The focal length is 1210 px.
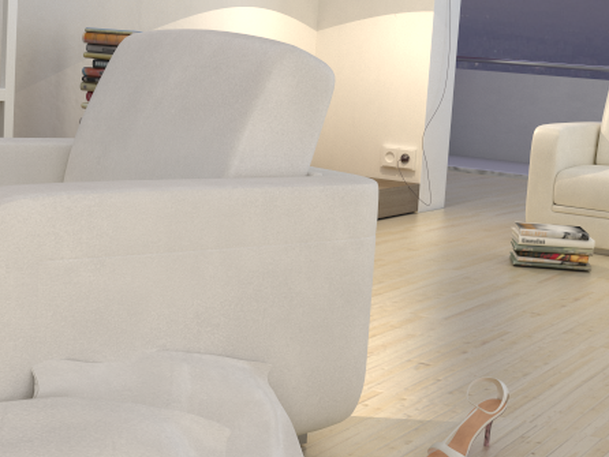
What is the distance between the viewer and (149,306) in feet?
6.98

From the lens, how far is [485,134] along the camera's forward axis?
10259 millimetres

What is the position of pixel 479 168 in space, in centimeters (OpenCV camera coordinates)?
(135, -46, 922)

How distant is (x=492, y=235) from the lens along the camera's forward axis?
591cm

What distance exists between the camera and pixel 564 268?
5006 millimetres

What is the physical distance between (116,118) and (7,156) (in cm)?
27

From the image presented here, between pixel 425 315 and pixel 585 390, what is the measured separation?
0.89 m

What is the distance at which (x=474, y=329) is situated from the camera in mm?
3797

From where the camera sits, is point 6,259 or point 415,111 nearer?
point 6,259

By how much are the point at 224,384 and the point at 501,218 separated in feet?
14.9

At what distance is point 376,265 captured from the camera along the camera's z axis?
15.9 feet

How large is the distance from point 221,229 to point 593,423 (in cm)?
116

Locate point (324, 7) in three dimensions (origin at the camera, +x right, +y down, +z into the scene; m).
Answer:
(0.11, -1.23, 6.74)

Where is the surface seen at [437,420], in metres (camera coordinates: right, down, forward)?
(0.31, 0.45, 2.81)

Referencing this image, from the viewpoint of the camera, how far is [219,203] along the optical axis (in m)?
2.19

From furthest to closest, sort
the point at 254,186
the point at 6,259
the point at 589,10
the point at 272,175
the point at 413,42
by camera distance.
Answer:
the point at 589,10 > the point at 413,42 > the point at 272,175 > the point at 254,186 > the point at 6,259

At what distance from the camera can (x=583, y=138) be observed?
19.3ft

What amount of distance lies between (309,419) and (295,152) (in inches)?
21.2

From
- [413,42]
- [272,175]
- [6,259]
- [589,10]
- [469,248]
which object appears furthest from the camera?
[589,10]

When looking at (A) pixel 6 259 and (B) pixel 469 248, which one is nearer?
(A) pixel 6 259

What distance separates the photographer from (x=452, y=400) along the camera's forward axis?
2988 mm

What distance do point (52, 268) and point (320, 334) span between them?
61 cm
